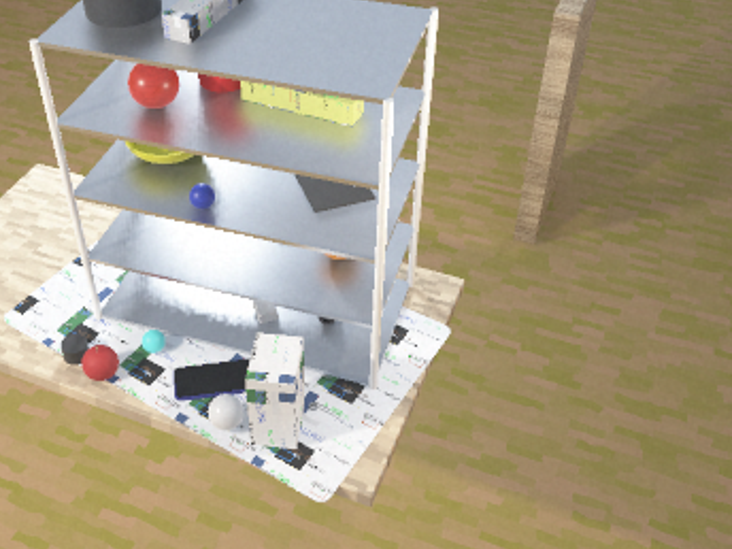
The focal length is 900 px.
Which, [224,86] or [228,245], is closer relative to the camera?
[224,86]

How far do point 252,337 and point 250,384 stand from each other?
0.854ft

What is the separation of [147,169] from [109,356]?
0.314 meters

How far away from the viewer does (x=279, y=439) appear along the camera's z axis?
54.53 inches

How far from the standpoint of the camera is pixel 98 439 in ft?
7.685

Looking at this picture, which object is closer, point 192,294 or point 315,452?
point 315,452

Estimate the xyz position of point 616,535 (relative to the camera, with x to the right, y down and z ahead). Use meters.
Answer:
(0.588, 0.615, 2.211)

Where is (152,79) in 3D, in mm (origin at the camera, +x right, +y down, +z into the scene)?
(-312, -284, 1284)

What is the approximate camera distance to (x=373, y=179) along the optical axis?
122.1 centimetres

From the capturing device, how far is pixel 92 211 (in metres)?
1.802

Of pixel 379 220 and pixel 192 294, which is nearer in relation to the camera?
pixel 379 220

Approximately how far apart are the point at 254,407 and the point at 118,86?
544 millimetres

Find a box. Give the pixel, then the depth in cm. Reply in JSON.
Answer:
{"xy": [209, 3], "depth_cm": 122.2}

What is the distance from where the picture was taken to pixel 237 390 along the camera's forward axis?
1.468m

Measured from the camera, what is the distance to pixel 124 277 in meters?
1.652

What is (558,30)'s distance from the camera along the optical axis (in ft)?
8.044

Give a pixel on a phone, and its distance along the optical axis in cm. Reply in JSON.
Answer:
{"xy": [209, 379], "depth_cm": 148.2}

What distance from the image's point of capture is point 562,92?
256.8cm

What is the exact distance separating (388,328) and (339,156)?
0.422m
